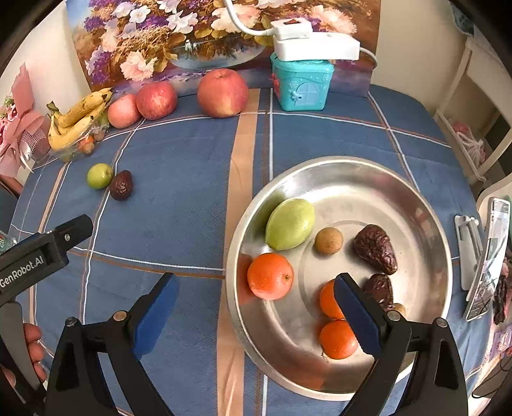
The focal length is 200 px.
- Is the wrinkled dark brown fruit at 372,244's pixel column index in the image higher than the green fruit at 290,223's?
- Yes.
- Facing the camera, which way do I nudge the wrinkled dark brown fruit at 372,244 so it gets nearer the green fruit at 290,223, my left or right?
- Right.
